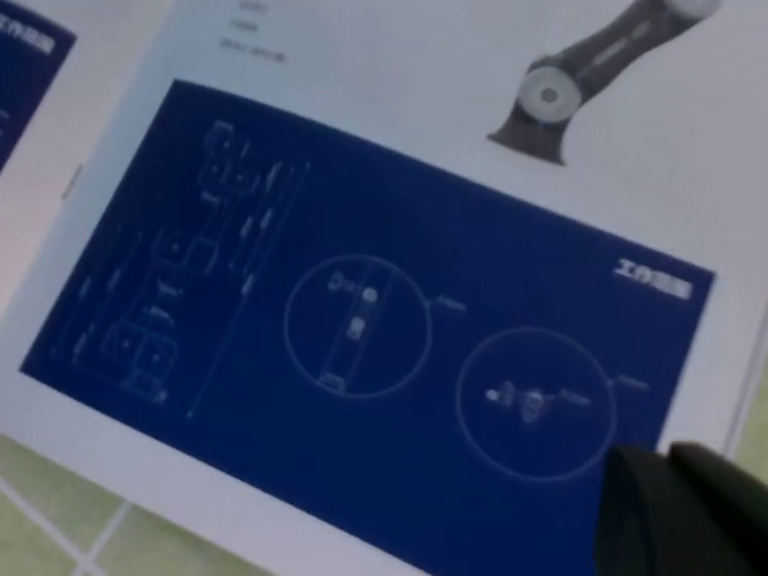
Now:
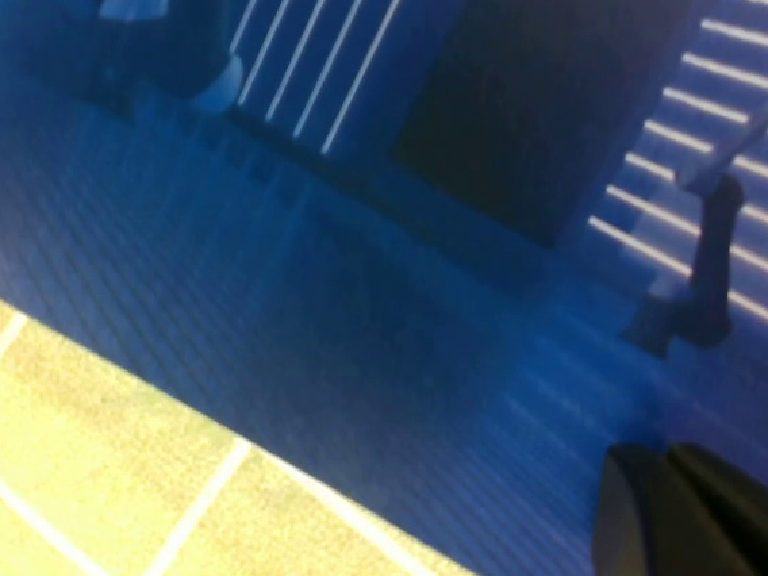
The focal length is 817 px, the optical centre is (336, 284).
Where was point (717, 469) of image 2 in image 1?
on the gripper
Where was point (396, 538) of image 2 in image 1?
out of view
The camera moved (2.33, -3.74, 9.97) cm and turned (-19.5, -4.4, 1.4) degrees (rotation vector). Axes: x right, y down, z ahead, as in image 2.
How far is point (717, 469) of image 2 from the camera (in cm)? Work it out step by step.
In image 1: it moves with the camera, so can't triangulate
Depth by eye ≈ 10.6 cm
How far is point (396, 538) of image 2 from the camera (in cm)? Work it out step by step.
In image 1: out of view, so can't triangulate
Depth by eye ≈ 14.8 cm
